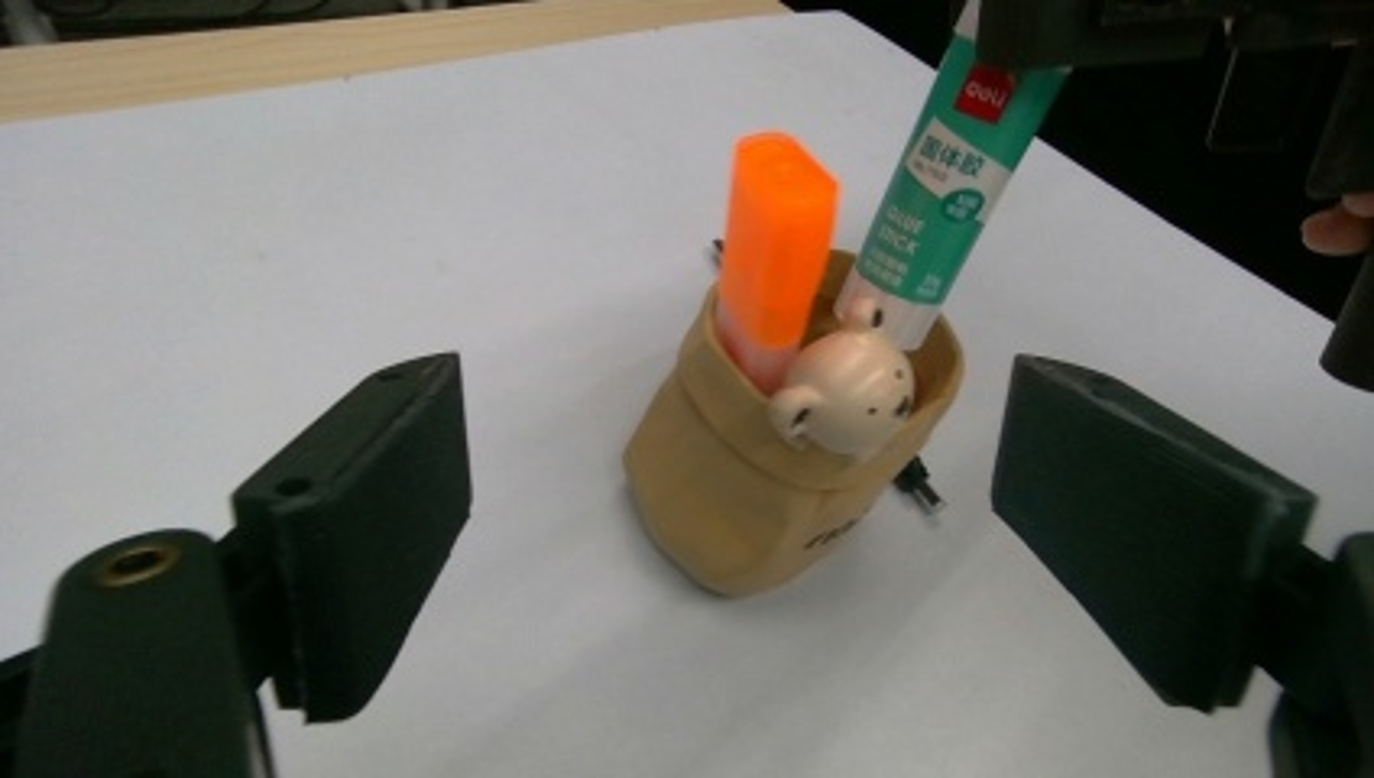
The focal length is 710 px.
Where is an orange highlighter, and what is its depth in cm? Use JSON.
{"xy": [785, 189], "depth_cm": 13.1}
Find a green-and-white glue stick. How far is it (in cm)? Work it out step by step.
Position in the image: (989, 105)
Edges: (904, 156), (993, 203)
Apparent span = sqrt((993 - 904)^2 + (203 - 156)^2) = 101 px
Actual span: about 2.3 cm
Distance = focal length * actual span / apparent span = 710 * 2.3 / 101 = 16.2 cm
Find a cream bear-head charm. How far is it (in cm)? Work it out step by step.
Position in the image: (840, 403)
Edges: (806, 347), (890, 432)
Apparent span = sqrt((890 - 806)^2 + (432 - 347)^2) = 120 px
Actual span: about 2.5 cm
Distance = focal length * actual span / apparent span = 710 * 2.5 / 120 = 14.8 cm
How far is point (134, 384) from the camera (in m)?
0.216
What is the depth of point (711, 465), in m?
0.183
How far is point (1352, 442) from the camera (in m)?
0.343
